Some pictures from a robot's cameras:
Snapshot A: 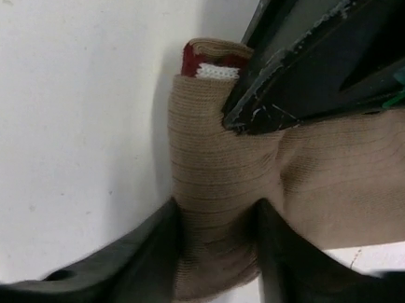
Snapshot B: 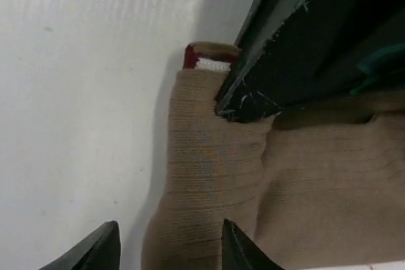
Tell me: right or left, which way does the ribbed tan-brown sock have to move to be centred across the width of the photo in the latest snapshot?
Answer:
left
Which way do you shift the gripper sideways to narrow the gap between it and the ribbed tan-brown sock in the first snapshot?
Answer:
right
